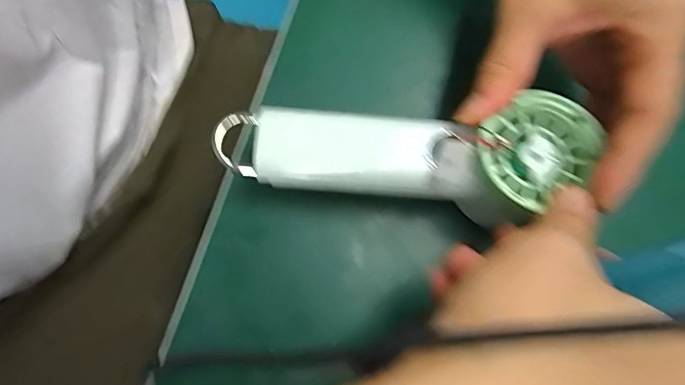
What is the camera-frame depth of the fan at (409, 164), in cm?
24.6
